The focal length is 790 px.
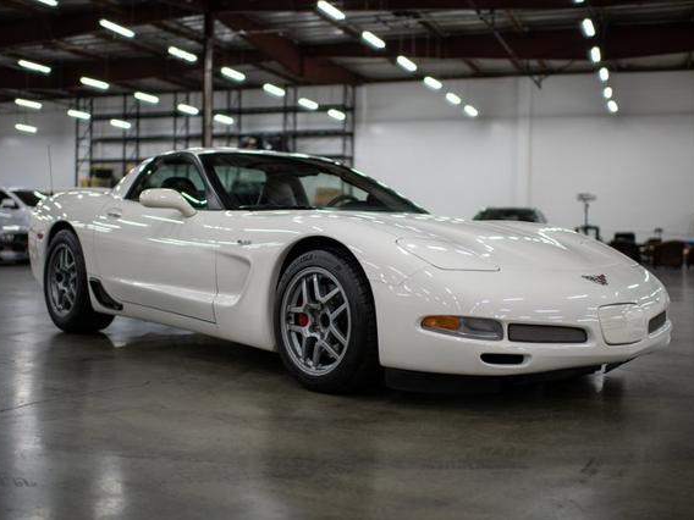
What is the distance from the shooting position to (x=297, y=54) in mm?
23536

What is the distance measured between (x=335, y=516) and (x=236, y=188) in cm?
260

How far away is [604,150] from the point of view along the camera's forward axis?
950 inches

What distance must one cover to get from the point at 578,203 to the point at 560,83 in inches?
152

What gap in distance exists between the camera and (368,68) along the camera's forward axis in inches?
1030

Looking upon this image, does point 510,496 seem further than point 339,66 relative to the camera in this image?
No

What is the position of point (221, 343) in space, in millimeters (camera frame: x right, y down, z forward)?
(-780, 521, 4901)

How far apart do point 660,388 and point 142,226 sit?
2.91m

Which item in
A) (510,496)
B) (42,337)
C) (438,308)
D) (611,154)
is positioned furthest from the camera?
(611,154)

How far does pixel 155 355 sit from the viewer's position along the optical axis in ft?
14.7

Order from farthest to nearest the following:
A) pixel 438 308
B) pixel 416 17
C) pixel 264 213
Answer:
1. pixel 416 17
2. pixel 264 213
3. pixel 438 308

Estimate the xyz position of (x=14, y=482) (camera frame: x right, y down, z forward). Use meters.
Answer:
(-0.95, 0.63, 2.25)

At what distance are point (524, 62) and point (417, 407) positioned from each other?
880 inches

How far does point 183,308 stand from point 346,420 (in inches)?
57.2

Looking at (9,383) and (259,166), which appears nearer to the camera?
(9,383)

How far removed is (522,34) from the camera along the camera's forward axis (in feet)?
67.8

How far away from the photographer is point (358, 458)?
254 centimetres

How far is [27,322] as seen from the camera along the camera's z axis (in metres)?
5.79

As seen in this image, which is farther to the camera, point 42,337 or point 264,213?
point 42,337

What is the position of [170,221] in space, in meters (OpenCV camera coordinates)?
(-0.97, -0.21, 4.33)

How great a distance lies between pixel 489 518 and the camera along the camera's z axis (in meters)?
2.01

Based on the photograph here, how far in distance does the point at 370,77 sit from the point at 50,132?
48.6ft

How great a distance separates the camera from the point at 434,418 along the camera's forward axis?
3107mm
